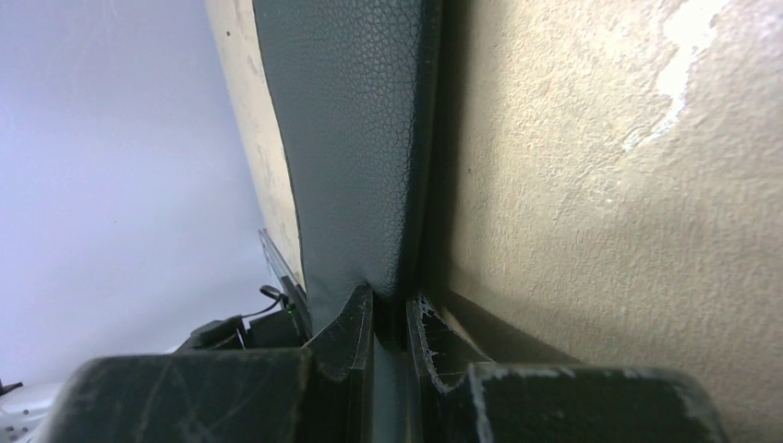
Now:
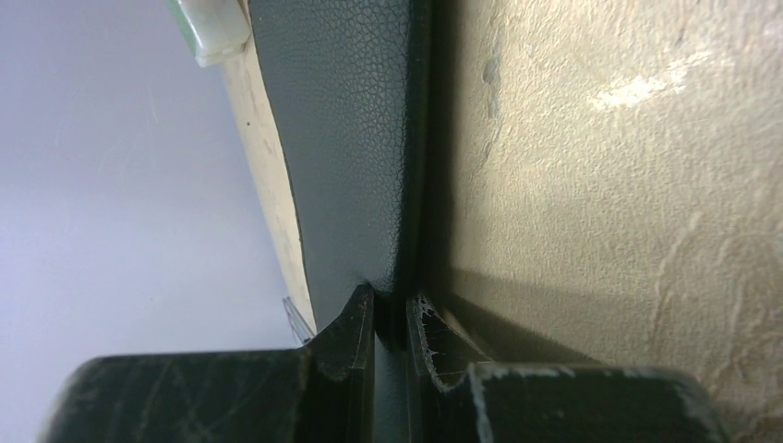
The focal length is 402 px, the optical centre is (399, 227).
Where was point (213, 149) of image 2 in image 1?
[185, 58]
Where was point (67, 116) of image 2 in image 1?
out of view
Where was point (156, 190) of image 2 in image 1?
[118, 101]
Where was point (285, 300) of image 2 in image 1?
[261, 232]
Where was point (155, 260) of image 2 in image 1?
[118, 180]
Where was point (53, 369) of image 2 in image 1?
[5, 289]
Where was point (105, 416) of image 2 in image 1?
on the gripper
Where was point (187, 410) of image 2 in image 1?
on the gripper
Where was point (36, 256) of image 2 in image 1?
out of view
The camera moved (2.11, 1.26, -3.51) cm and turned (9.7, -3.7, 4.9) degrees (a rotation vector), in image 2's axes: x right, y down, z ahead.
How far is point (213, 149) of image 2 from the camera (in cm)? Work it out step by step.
Match in image 1: (185, 58)
Lens distortion: small
With the camera's turn undone = (185, 58) rotated by (-9.7, 3.7, -4.9) degrees = (217, 153)
Shift in x = 217 − 213 = 4 px, too small to triangulate
Estimated depth ≈ 69.4 cm
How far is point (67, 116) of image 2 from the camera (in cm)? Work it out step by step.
Match in image 1: out of view, so can't triangulate
Estimated depth ≈ 60.5 cm
